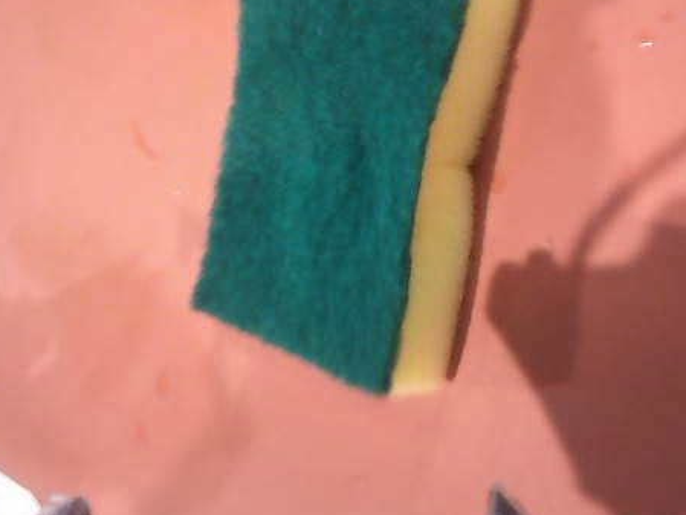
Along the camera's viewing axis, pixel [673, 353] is 5.7 inches out.
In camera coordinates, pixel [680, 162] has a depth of 5.6 inches.
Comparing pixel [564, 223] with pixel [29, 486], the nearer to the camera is pixel [564, 223].
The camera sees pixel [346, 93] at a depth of 6.6 inches.
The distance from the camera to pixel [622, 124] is 5.9 inches.
